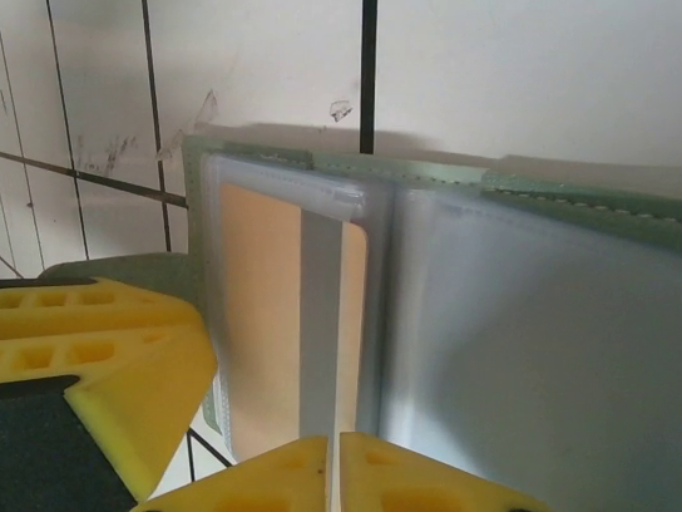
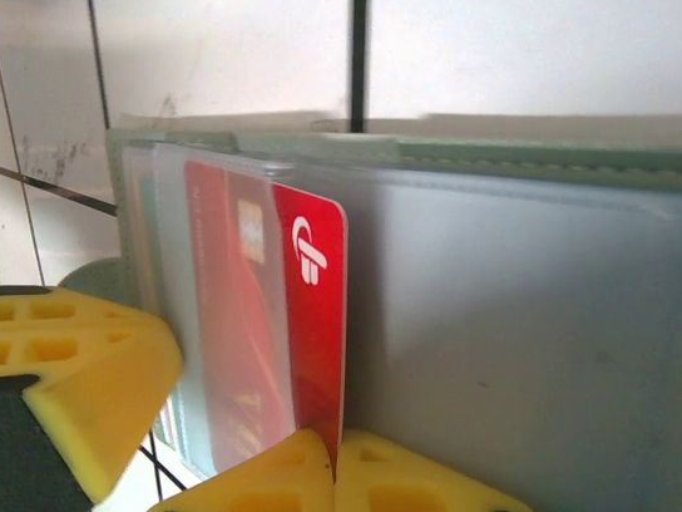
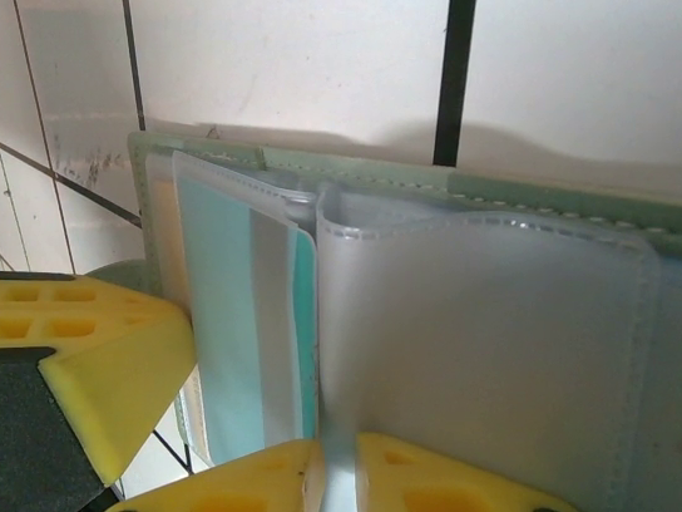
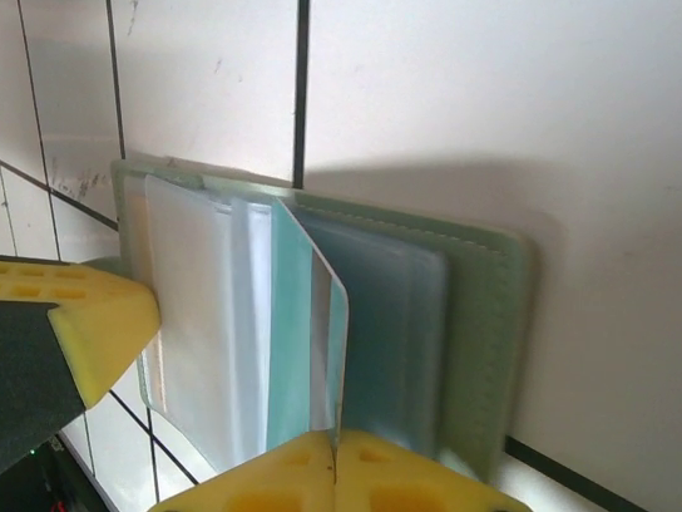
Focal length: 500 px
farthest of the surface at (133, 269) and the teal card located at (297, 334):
the surface at (133, 269)
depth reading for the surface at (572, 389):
8.2 cm
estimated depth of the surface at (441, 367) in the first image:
9.8 cm
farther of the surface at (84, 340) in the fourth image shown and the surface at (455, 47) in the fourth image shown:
the surface at (84, 340) in the fourth image shown
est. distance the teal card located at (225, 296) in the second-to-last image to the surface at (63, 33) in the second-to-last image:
11.7 cm
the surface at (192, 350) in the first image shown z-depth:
12.5 cm
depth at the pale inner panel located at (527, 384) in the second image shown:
6.9 cm
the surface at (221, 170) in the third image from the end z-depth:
10.0 cm
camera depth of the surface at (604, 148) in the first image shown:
7.4 cm
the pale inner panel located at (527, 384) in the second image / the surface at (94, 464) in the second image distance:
9.1 cm
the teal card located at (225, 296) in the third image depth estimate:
11.2 cm
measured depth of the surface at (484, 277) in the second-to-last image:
6.5 cm
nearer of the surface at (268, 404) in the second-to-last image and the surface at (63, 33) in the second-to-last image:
the surface at (268, 404) in the second-to-last image
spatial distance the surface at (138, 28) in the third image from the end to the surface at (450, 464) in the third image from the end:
12.3 cm
